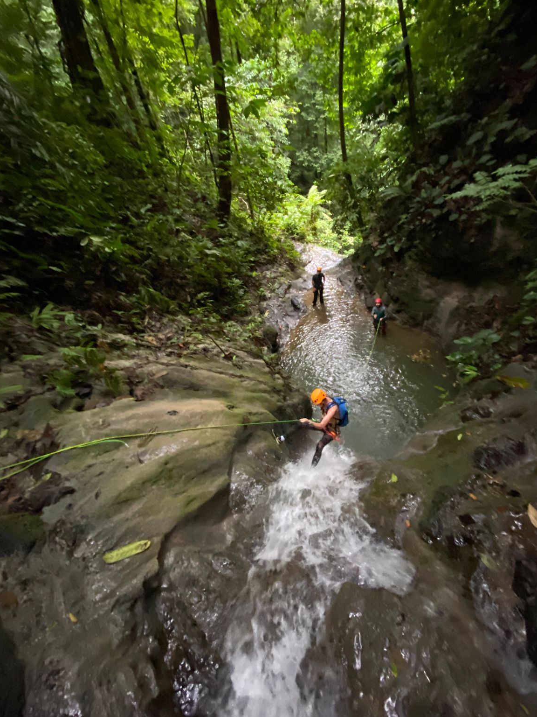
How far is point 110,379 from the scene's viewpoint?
3643 mm

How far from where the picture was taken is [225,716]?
6.79 feet

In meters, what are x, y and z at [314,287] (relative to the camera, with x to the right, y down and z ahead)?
(1.72, -2.67, 11.27)

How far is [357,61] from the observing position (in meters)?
9.78

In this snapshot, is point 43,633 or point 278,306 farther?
point 278,306

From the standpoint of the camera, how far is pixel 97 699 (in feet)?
5.62

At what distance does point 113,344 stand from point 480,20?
411 inches

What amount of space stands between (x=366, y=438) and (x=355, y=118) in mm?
12670

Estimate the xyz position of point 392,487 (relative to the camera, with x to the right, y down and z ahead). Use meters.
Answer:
(1.46, 1.51, 3.58)

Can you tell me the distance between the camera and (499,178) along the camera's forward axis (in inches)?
234

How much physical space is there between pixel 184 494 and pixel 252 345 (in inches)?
183

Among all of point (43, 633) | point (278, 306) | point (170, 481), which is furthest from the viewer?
point (278, 306)

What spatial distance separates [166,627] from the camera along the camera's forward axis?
85.8 inches

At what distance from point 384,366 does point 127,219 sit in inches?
265

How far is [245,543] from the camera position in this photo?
2.98 meters

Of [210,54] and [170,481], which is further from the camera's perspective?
[210,54]

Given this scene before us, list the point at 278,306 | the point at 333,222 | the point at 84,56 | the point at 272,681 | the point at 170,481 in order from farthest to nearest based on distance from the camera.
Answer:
1. the point at 333,222
2. the point at 278,306
3. the point at 84,56
4. the point at 170,481
5. the point at 272,681

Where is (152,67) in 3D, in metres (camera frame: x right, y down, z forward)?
(-2.61, -6.55, 6.71)

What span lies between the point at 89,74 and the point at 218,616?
8660 mm

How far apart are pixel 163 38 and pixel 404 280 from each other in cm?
834

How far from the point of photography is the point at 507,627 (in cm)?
223

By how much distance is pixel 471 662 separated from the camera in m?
2.11

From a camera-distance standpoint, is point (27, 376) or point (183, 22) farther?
point (183, 22)
